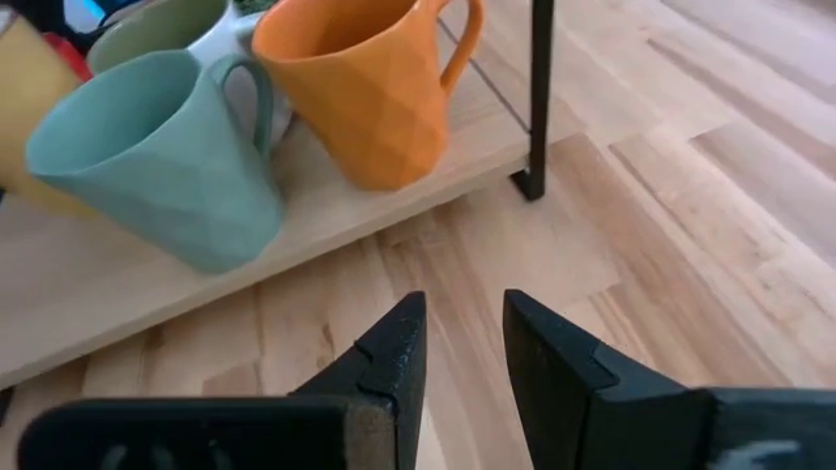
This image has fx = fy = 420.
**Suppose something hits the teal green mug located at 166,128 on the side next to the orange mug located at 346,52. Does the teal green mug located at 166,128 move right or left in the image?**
Left.

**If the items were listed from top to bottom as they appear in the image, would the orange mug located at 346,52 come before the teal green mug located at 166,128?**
Yes.

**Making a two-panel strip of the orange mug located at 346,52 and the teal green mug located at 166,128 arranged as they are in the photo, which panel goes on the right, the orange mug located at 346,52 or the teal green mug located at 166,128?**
The orange mug.

